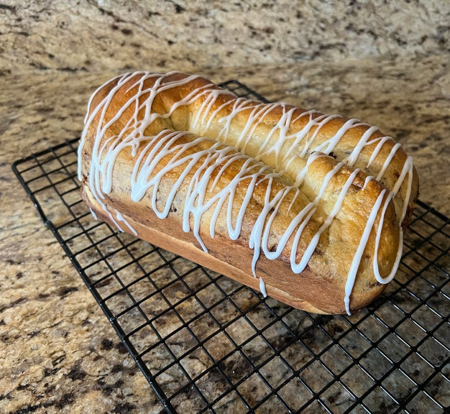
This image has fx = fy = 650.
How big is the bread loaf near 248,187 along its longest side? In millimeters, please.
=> roughly 210mm
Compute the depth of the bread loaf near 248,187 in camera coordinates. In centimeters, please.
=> roughly 38.7cm
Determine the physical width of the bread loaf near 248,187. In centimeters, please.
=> roughly 11.2cm
